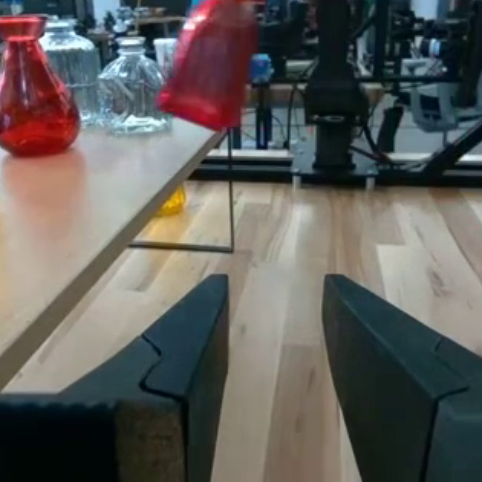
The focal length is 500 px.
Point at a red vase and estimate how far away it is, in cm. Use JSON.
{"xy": [35, 120], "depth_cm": 37.0}
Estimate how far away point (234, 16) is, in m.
0.320
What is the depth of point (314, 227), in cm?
60.7
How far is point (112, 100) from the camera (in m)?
0.454
